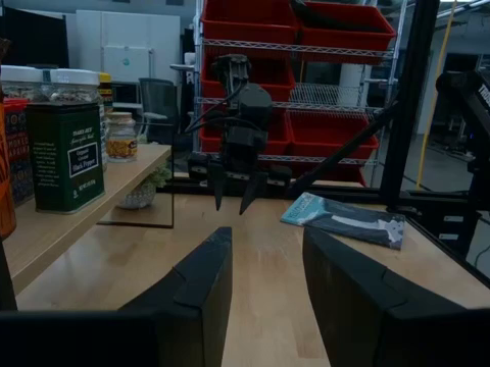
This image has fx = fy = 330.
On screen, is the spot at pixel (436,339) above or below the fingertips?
The spot at pixel (436,339) appears below the fingertips in the picture.
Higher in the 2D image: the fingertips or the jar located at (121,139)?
In the 2D image, the jar located at (121,139) appears higher than the fingertips.
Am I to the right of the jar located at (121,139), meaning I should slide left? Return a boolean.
true
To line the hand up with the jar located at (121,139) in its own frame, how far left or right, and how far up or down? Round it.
Move the gripper 6 in to the left and 1 in down.
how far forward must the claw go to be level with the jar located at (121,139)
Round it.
Estimated 12 in.
